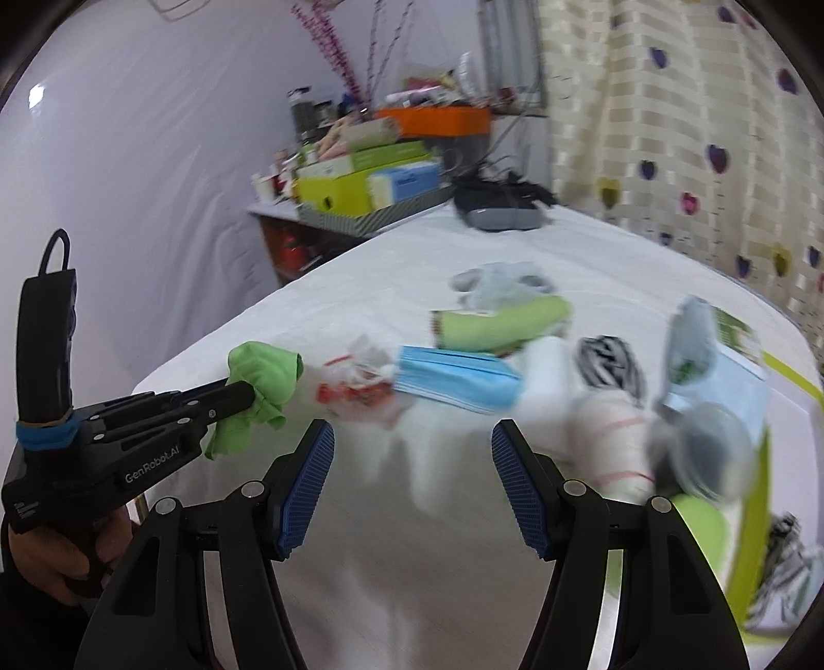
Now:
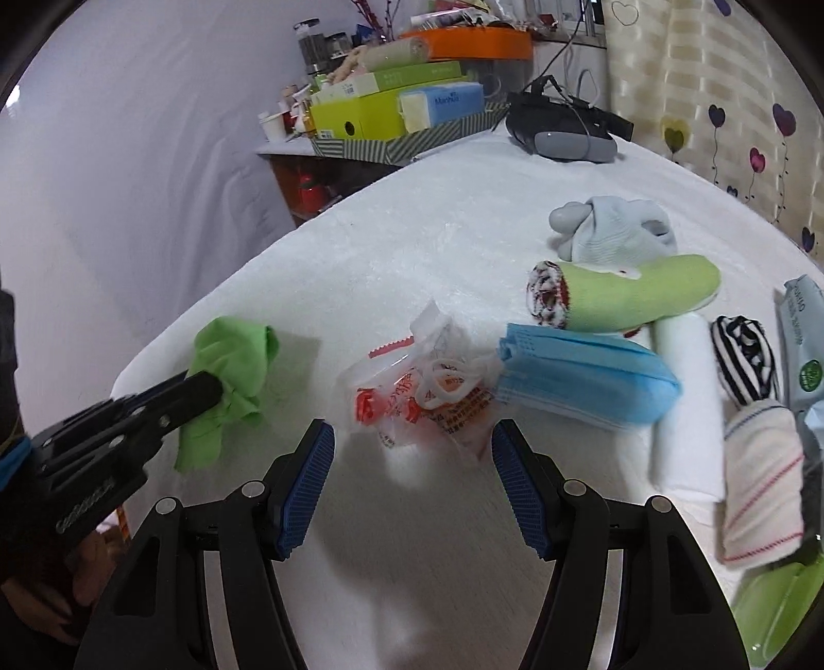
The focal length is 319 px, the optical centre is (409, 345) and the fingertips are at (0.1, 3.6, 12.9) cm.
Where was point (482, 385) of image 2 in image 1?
[386, 380]
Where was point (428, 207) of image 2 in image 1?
[378, 275]
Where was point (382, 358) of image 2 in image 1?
[332, 367]
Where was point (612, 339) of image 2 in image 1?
[472, 354]
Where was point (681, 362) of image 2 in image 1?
[536, 366]
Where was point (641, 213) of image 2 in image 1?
[519, 272]
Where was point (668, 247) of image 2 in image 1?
[547, 293]
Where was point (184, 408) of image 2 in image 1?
[227, 407]
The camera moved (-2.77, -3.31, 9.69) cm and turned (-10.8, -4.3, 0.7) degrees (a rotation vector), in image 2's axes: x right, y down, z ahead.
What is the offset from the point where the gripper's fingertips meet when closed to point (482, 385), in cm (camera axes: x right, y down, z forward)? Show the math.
Match in image 1: (386, 380)
Lens distortion: small
With the camera's turn undone = (386, 380) rotated by (10.8, 4.3, -0.7) degrees = (410, 320)
Parallax in x = 410 - 482 = -72 px
Pixels from centre = 410 - 409 = 1 px
Depth = (focal length × move right - pixels from centre × move ahead) / parallax = (319 × (-2.77) - 1 × 9.69) / (-72) = (-883.63 - 9.69) / (-72) = -893.32 / (-72) = 12.4 cm
Right of the camera = (x - centre x) × depth / focal length = (482 - 409) × 12.4 / 319 = 2.8 cm
Down from the camera = (y - centre y) × depth / focal length = (385 - 345) × 12.4 / 319 = 1.6 cm
Offset = (right, down, depth) - fingertips = (2.8, 1.6, 12.4) - (0.1, 3.6, 12.9) = (2.7, -2.0, -0.5) cm
Between the fingers? no
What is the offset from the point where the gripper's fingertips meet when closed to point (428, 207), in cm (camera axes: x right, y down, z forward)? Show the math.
Match in image 1: (378, 275)
Lens distortion: too large to triangulate
Estimated depth ≈ 26.2 cm
Right of the camera ≈ 1.6 cm
Down from the camera ≈ -12.1 cm
Offset = (right, down, depth) - fingertips = (1.6, -12.1, 26.2) - (0.1, 3.6, 12.9) = (1.5, -15.7, 13.3) cm
Between the fingers? no
